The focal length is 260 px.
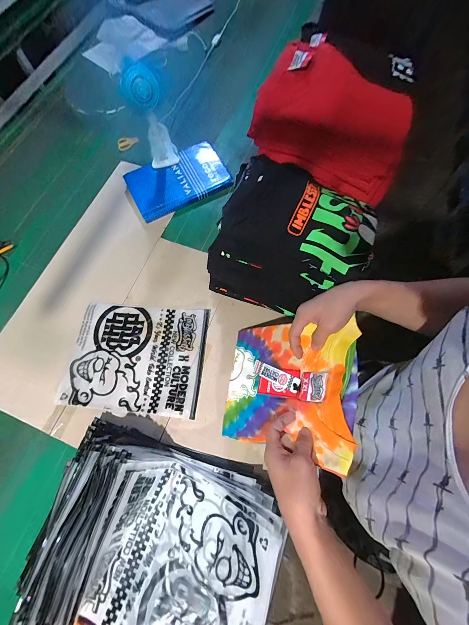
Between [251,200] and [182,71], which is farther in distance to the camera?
[182,71]

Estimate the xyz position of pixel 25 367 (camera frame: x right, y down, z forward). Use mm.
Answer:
(-509, 135, 624)

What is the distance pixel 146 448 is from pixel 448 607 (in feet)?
1.48

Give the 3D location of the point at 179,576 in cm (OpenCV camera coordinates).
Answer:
(-9.3, 44.8, 43.4)

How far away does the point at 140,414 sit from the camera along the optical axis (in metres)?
0.56

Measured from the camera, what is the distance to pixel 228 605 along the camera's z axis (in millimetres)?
407

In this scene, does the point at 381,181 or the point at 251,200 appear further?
the point at 381,181

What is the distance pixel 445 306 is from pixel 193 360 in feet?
1.54

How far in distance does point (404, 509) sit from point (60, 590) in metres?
0.51

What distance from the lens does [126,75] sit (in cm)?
53.8

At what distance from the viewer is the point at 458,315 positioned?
28.8 centimetres

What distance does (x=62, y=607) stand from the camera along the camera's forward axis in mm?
388

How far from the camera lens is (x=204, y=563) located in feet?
1.43

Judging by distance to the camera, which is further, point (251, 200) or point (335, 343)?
point (251, 200)

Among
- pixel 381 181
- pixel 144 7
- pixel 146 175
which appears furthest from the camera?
pixel 144 7

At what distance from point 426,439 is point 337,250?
0.993 feet

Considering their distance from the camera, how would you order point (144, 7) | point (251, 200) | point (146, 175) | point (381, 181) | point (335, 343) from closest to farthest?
point (335, 343) → point (251, 200) → point (381, 181) → point (146, 175) → point (144, 7)

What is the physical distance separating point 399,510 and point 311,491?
9.3 centimetres

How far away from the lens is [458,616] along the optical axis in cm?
17.8

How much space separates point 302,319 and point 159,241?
476mm

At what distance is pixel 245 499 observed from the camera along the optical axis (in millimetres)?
447

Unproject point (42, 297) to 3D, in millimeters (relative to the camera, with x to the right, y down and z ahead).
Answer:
(-518, -41, 691)

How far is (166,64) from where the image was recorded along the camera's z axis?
1037 millimetres
